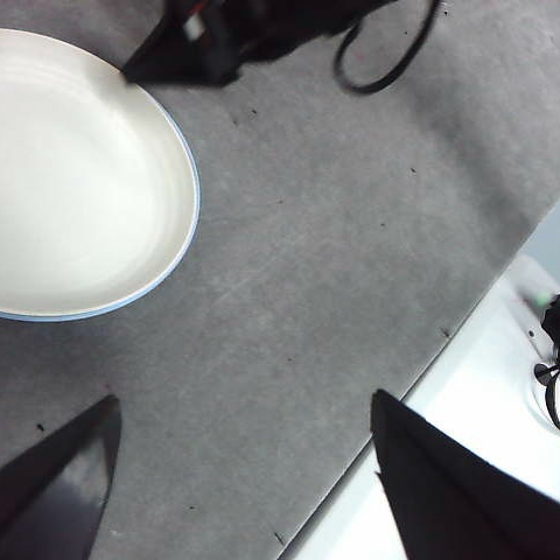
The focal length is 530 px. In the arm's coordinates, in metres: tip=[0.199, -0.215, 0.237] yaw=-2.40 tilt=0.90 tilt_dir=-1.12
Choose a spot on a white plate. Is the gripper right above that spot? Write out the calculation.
White plate: at (16, 163)
Going straight down, the gripper lands at: (120, 502)
Gap right in the picture: about -0.090 m
Gap up in the picture: about 0.185 m
Picture right, in the arm's axes = (cos(yaw), sin(yaw)) = (cos(-2.40), sin(-2.40)) = (-0.737, -0.675)
Picture up, in the arm's axes = (-sin(yaw), cos(yaw)) = (0.675, -0.737)
Move = gap right * picture right + gap up * picture up = -0.090 * (-0.737, -0.675) + 0.185 * (0.675, -0.737) = (0.191, -0.076) m
Goal = tip + move = (0.199, -0.215) + (0.191, -0.076) = (0.390, -0.291) m
Distance to move = sqrt(0.191^2 + (-0.076)^2) = 0.206 m
Lined up (within 0.02 m)? 0.206 >= 0.02, so no
